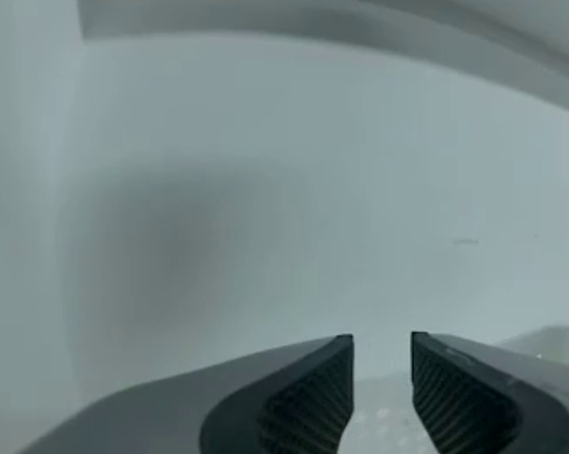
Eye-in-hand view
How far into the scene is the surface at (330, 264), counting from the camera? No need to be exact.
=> About 33 centimetres.
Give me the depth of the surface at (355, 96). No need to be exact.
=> About 32 centimetres.
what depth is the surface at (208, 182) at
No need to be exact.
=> About 32 centimetres.
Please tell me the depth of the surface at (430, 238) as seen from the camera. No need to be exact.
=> About 33 centimetres.
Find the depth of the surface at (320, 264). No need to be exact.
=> About 33 centimetres.
